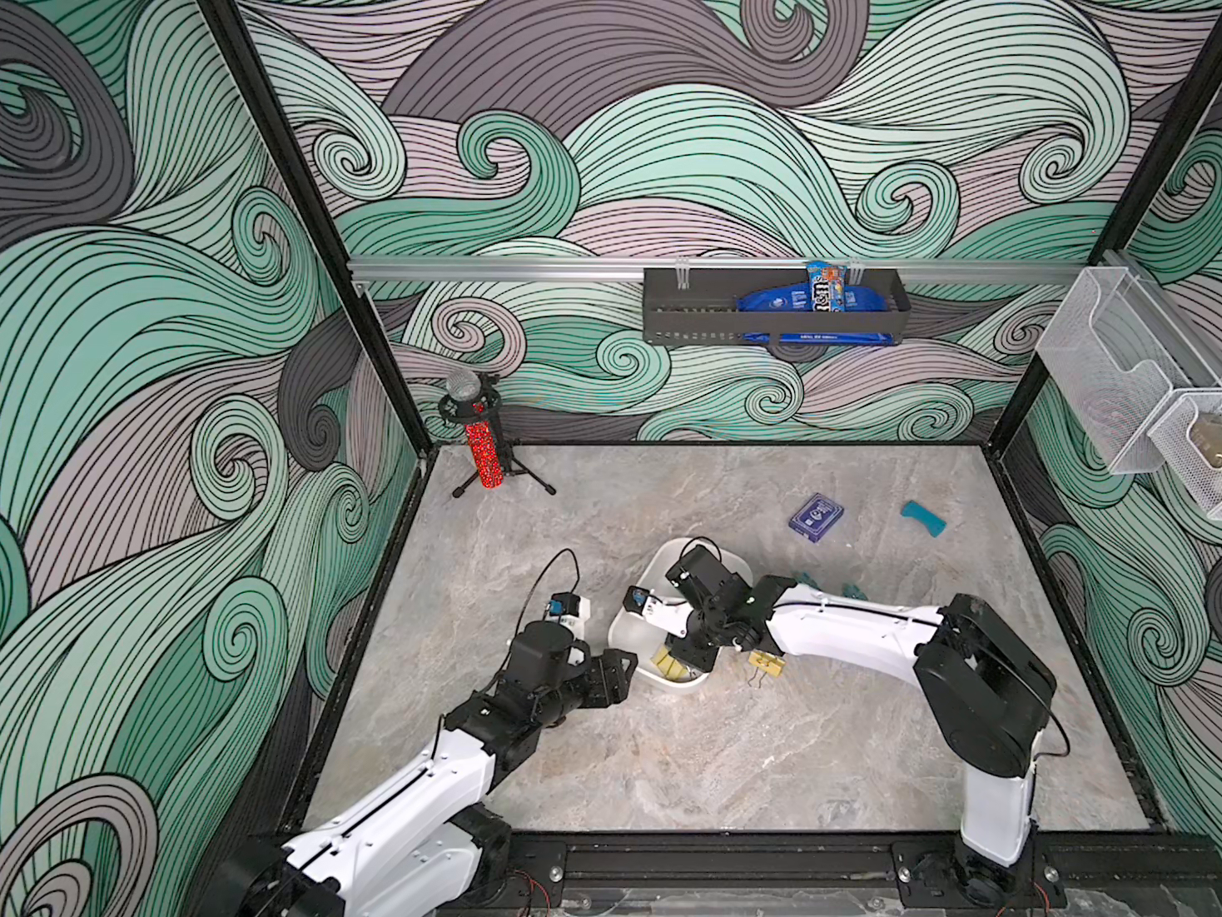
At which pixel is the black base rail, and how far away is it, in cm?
(909, 876), 74.1 cm
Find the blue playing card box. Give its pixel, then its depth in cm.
(813, 519), 109.0 cm
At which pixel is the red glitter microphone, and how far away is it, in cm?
(487, 462), 104.2 cm
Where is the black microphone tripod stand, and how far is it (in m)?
(484, 409), 0.955 m
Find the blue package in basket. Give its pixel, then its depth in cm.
(828, 290), 91.8 cm
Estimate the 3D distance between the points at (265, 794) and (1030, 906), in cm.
97.1
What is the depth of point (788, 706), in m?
0.891
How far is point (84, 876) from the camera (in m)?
0.566
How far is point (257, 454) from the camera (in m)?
0.804
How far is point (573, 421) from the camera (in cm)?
121.8
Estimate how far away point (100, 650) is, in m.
0.581
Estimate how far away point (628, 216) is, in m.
0.943
